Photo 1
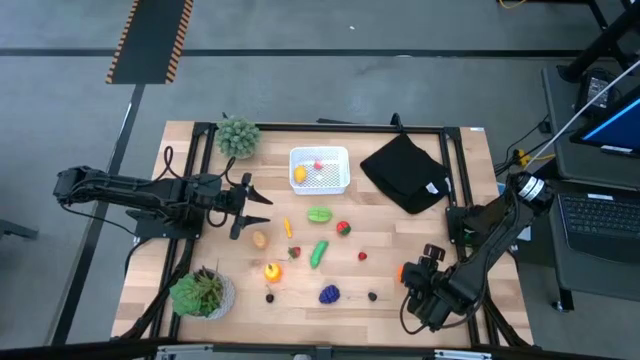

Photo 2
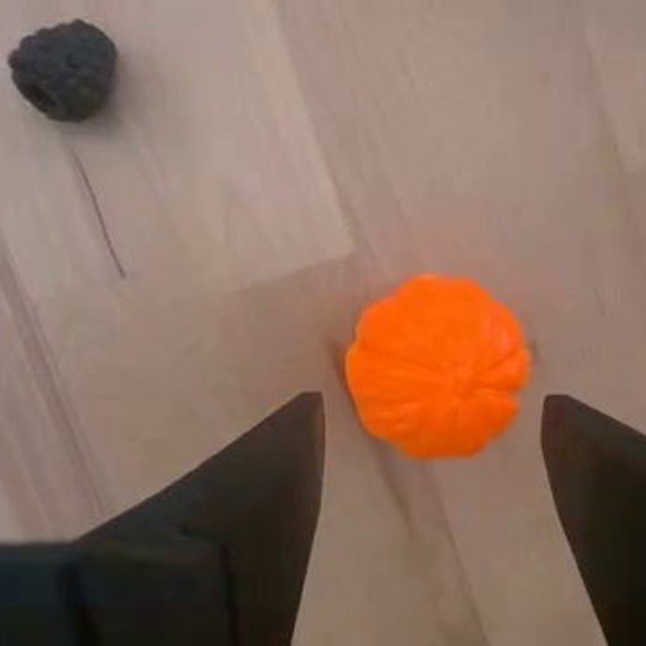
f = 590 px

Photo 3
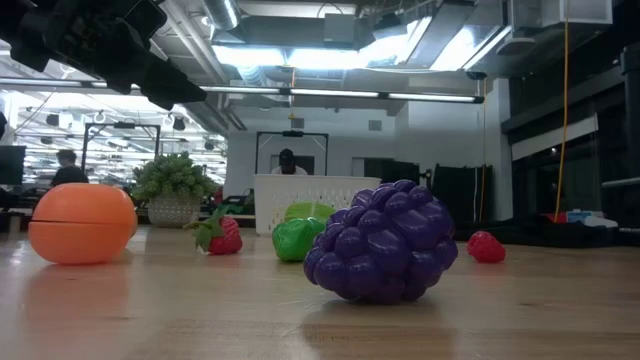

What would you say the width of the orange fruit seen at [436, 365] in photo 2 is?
It's about 49 millimetres across.
